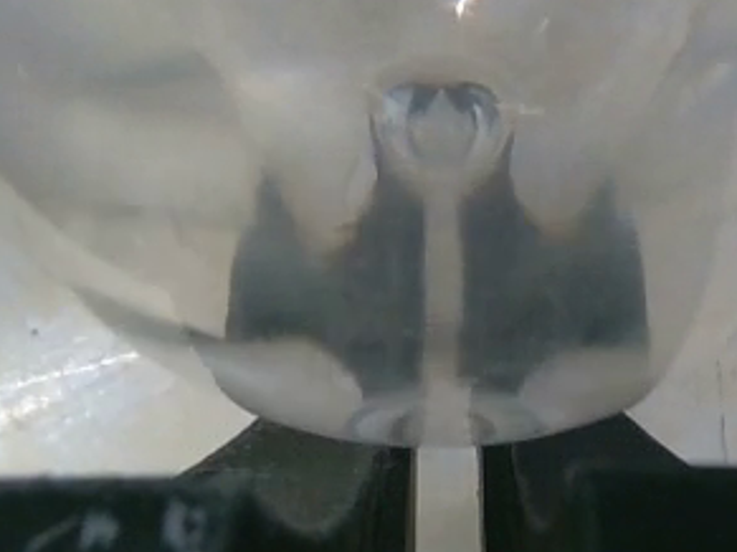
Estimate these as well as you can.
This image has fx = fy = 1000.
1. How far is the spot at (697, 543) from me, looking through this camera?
33 millimeters
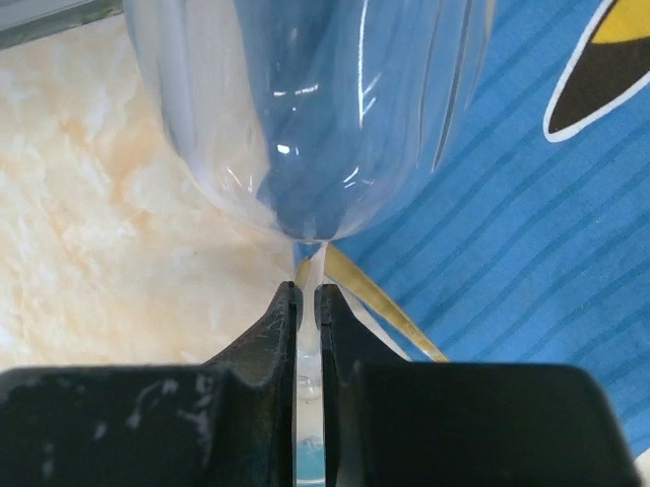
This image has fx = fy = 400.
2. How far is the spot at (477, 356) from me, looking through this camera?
147 millimeters
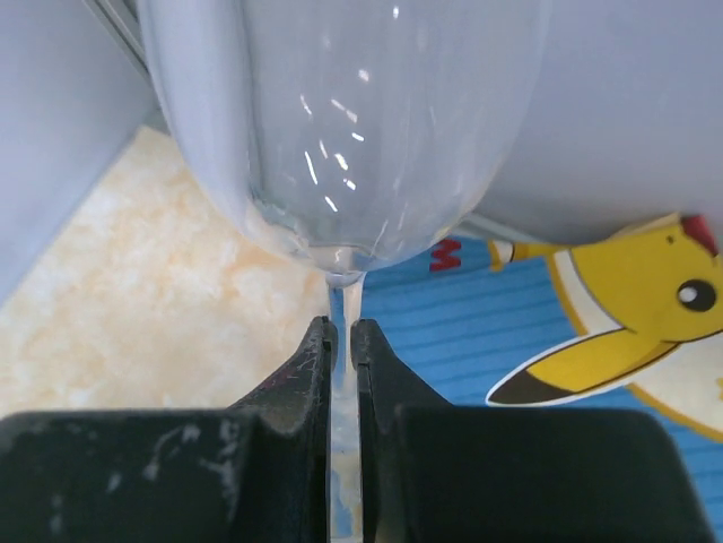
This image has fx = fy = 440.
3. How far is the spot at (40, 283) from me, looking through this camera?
338 millimeters
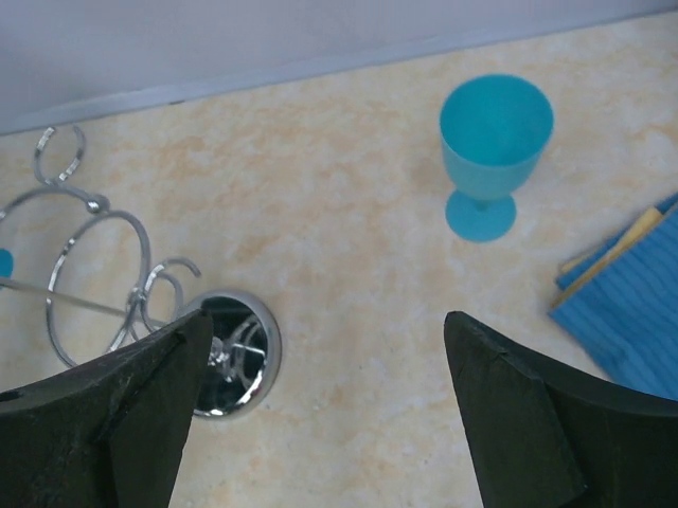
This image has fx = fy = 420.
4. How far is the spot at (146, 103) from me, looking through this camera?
642 millimeters
